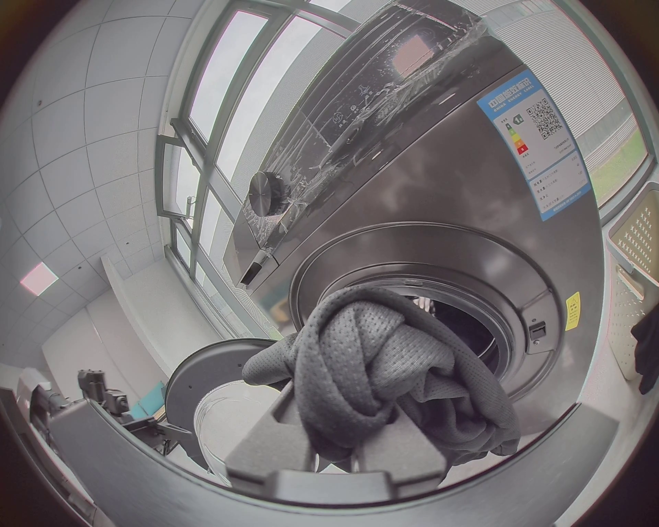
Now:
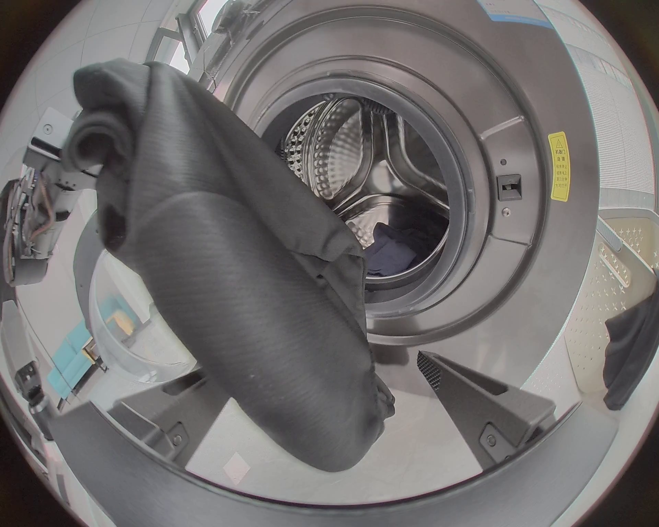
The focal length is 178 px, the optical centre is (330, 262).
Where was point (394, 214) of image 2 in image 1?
hidden
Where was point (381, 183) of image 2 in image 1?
hidden
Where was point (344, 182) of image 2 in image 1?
hidden
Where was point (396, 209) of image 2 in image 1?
hidden
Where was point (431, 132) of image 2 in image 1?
[486, 317]
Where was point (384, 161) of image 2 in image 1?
hidden
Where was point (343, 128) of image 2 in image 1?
hidden
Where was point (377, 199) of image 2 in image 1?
hidden
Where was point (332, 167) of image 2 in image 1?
hidden
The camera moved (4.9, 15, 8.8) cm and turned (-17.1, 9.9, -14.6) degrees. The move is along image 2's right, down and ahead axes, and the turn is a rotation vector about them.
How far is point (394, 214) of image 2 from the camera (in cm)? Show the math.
Same point in image 1: hidden, so can't triangulate
Estimated depth ≈ 44.9 cm
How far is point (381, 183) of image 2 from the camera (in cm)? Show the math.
Same point in image 1: hidden, so can't triangulate
Estimated depth ≈ 41.7 cm
